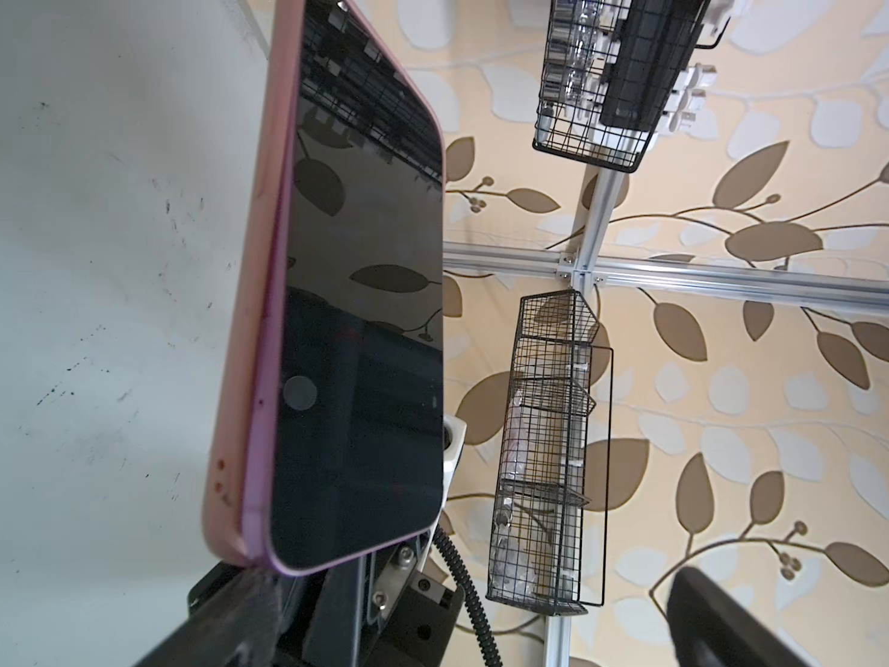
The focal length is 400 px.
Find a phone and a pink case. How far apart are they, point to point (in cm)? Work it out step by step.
Phone: pixel (324, 485), depth ≈ 9.5 cm
Pink case: pixel (260, 443), depth ≈ 8.5 cm
Difference in the image plane ≈ 1.5 cm
Depth difference = 9.5 − 8.5 = 1.0 cm
Distance = √(difference in the image plane² + depth difference²) = √(1.5² + 1.0²) = 1.8 cm
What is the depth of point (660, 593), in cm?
55.3
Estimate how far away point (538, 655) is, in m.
0.535
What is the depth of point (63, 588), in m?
0.299
